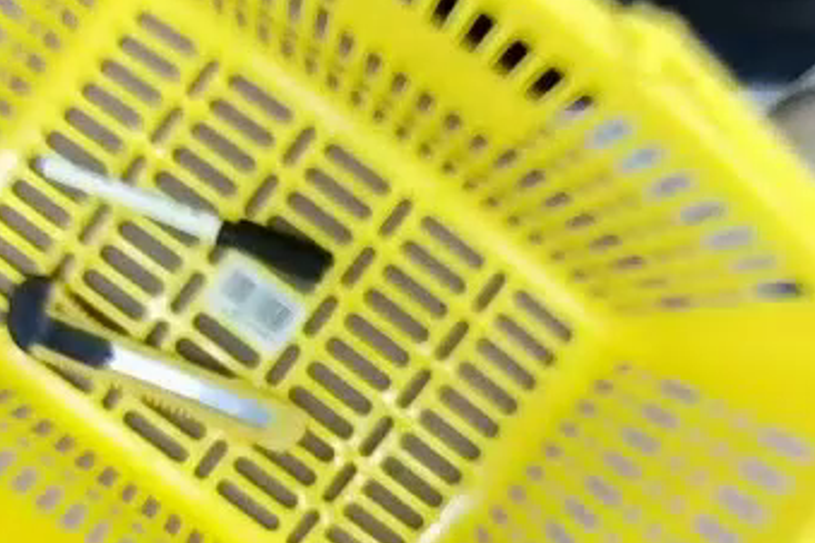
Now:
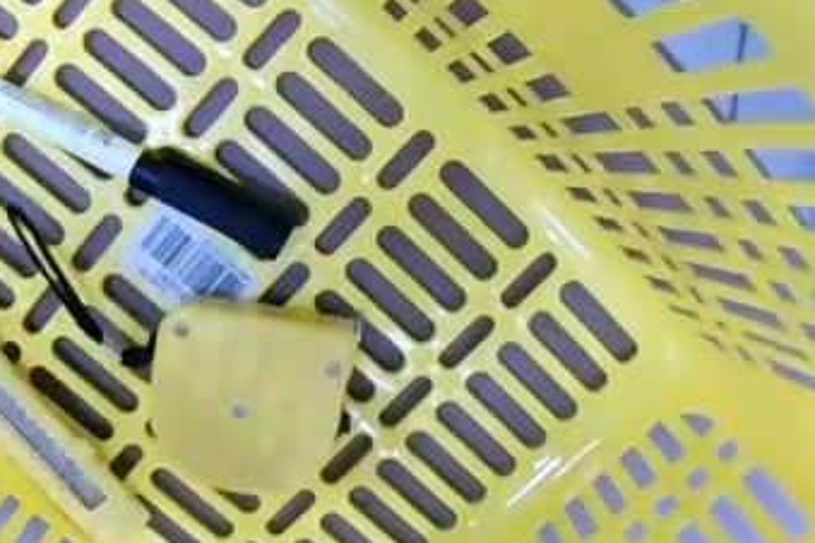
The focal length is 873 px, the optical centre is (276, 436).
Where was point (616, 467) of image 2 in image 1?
[570, 414]
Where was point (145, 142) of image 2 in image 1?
[221, 217]
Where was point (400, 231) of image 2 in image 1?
[396, 268]
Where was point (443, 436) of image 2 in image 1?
[444, 412]
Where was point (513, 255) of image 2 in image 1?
[475, 276]
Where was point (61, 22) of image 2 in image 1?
[155, 143]
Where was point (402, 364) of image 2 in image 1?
[407, 361]
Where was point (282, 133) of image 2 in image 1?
[310, 207]
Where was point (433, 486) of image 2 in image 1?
[442, 451]
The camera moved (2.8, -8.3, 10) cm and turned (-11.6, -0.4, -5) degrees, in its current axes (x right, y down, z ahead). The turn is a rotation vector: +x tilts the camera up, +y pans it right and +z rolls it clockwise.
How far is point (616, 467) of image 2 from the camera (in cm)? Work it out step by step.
Same point in image 1: (570, 414)
Lens distortion: too large to triangulate
Depth ≈ 26.6 cm
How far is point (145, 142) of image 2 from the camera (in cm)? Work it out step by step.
Same point in image 1: (221, 217)
Lens distortion: too large to triangulate
Depth ≈ 25.2 cm
